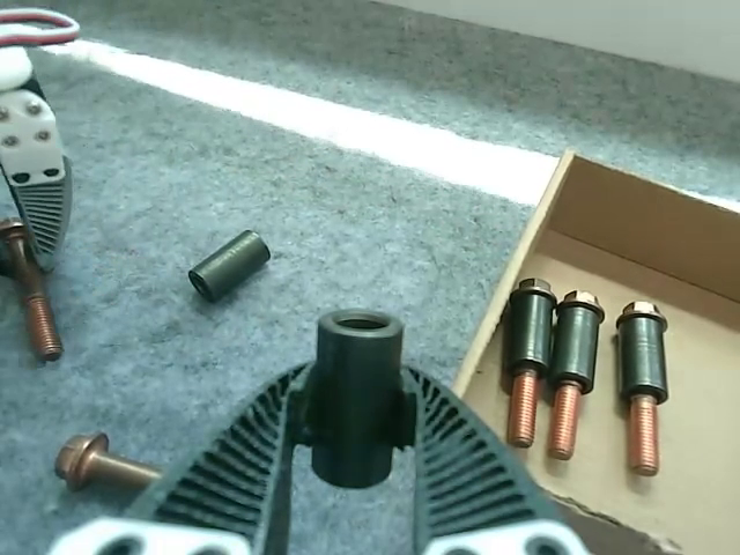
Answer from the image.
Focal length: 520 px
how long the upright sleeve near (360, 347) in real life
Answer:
39 millimetres
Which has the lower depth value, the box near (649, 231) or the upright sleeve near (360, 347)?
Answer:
the upright sleeve
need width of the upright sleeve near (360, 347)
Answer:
23 millimetres
